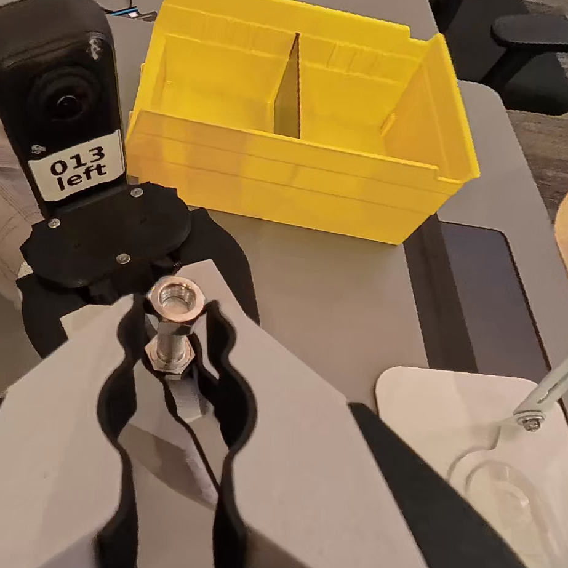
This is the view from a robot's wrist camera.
**Question:** Which of the two, the point at (9, 165) or the yellow divided bin at (295, 158), is further from the camera? Answer in JSON.
**Answer:** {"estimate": "yellow divided bin at (295, 158)"}

**Question:** Please report the distance between the lens and the point at (458, 369). Give it in cm. Answer in JSON.
**Answer:** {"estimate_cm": 47.2}

**Question:** Determine whether the point at (322, 395) is located at a distance greater than 4 cm from the camera. Answer in JSON.
**Answer:** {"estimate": true}

**Question:** Depth to the point at (296, 162), please. Give it in cm. Answer in JSON.
**Answer:** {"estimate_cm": 44.5}

**Question:** What is the depth value of the point at (285, 170)? Give it in cm. Answer in JSON.
**Answer:** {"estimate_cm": 45.1}

**Question:** Can you estimate how far the yellow divided bin at (295, 158) is from the point at (322, 395)? Give it in cm. Answer in JSON.
**Answer:** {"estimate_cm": 36.1}

**Question:** How far does the point at (424, 544) lie from the point of view of this shot? Give it in cm. Answer in JSON.
**Answer:** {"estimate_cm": 7.0}

**Question:** please estimate depth for the point at (482, 151)
Give it in cm. Answer in JSON.
**Answer:** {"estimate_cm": 68.8}

